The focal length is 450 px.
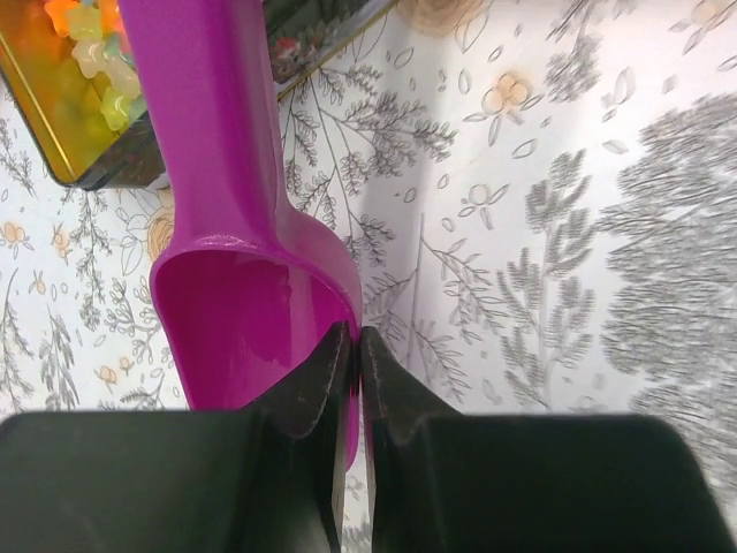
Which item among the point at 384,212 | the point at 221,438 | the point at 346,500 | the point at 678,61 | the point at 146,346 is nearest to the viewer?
the point at 221,438

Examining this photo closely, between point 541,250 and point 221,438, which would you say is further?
point 541,250

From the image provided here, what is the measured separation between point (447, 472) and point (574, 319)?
166 millimetres

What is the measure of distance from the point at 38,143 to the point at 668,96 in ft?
0.831

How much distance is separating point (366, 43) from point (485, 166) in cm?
7.3

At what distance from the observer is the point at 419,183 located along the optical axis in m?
0.194

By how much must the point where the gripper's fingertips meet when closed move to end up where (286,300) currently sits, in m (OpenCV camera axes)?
(-0.025, -0.011, 0.011)

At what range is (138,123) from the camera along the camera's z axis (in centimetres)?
17.5

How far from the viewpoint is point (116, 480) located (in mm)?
30

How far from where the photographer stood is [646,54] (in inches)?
6.19

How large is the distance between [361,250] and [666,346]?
5.09 inches

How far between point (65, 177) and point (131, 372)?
0.132m

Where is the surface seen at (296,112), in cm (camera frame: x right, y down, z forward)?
(-2.9, -7.8, 20.9)

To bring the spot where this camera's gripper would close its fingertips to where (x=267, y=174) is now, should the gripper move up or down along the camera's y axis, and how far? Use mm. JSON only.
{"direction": "up", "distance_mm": 42}

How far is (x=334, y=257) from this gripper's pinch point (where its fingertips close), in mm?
32

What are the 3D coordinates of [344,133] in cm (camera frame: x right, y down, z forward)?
(-0.6, -6.6, 20.2)

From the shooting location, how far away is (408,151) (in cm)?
19.4

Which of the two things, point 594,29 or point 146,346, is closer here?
point 594,29

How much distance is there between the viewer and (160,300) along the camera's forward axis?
12.2 centimetres

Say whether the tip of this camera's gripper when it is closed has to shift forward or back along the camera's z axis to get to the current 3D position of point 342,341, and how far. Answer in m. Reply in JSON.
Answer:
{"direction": "back", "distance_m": 0.025}

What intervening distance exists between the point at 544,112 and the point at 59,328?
31.3 cm

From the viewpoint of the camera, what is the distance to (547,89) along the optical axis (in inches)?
6.70

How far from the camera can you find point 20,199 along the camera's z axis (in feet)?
0.944

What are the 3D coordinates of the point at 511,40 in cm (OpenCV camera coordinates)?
(5.8, -9.2, 17.2)

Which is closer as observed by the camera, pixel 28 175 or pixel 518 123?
pixel 518 123

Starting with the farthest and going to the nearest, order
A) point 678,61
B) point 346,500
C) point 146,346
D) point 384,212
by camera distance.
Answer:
point 146,346 > point 346,500 > point 384,212 > point 678,61

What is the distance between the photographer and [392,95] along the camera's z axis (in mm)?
191
